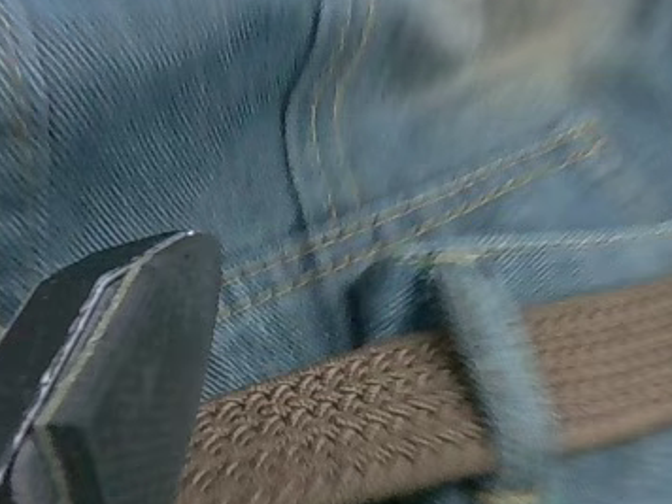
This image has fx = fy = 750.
Find the distance between pixel column 576, row 65 and the camera.
Answer: About 0.17 meters.
Pixel column 172, row 246 is how far from the camera?
Answer: About 0.09 meters.
Camera-wise, pixel column 282, row 235 or pixel column 74, row 370, which is closer?
Answer: Pixel column 74, row 370.
Pixel column 89, row 293 to pixel column 74, row 370, how far?
Answer: About 0.01 meters.
What's the range from the camera to pixel column 72, row 312?
Answer: About 0.07 meters.
Say the depth of pixel column 89, row 293.
Answer: About 0.07 meters.
What's the distance from my viewpoint to pixel column 97, row 108?
Answer: About 0.12 meters.
